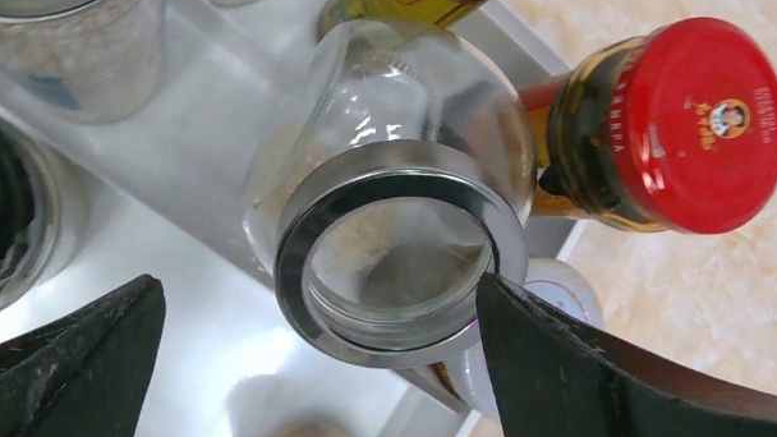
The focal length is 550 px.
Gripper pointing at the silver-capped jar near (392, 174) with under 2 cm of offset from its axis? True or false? False.
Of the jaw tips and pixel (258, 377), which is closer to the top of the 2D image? The jaw tips.
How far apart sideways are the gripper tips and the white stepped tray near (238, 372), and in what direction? Left 4.1 cm.
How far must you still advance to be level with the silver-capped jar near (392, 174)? About 1.0 cm.
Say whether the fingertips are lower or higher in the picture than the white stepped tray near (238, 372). Higher.
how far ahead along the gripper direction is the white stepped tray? About 2.8 cm.
